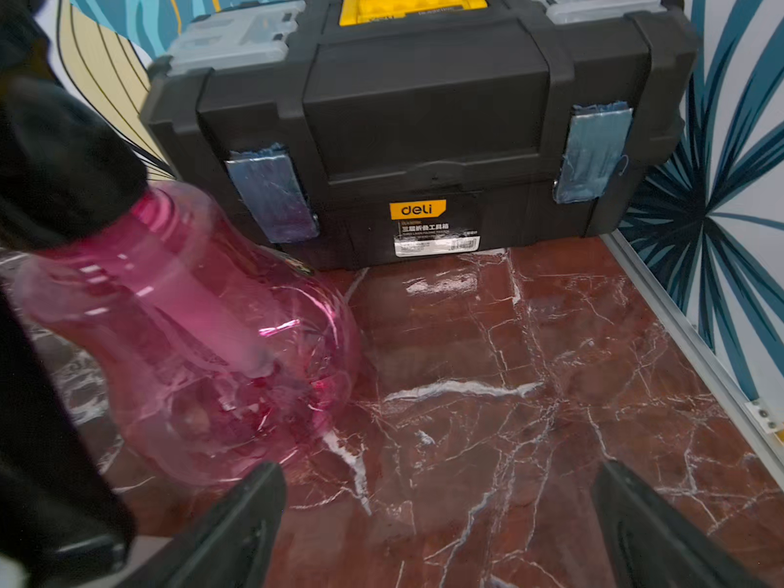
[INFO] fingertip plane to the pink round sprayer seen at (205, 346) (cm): 7
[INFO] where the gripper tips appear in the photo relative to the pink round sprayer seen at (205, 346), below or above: below
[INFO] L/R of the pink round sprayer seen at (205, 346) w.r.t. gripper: left
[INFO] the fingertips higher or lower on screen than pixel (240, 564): higher
